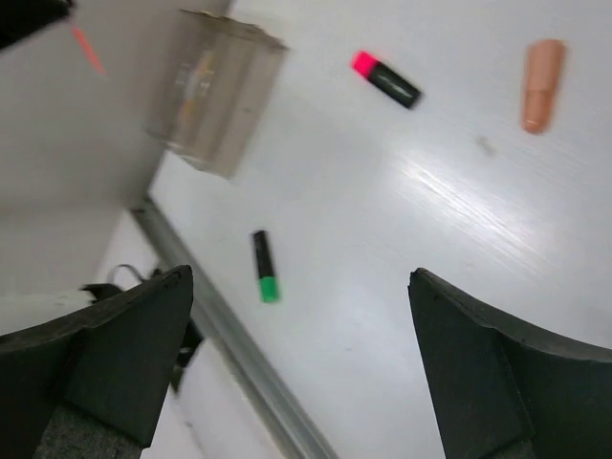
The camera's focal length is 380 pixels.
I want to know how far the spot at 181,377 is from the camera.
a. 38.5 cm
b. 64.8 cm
b
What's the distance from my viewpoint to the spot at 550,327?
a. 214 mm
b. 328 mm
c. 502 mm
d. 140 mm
b
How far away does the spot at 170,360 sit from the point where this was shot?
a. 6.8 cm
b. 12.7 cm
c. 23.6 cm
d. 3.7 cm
b
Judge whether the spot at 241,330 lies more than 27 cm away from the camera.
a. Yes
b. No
a
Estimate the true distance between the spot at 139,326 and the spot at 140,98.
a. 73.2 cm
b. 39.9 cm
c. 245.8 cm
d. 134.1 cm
a
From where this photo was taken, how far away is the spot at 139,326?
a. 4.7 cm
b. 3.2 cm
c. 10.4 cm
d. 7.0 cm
c
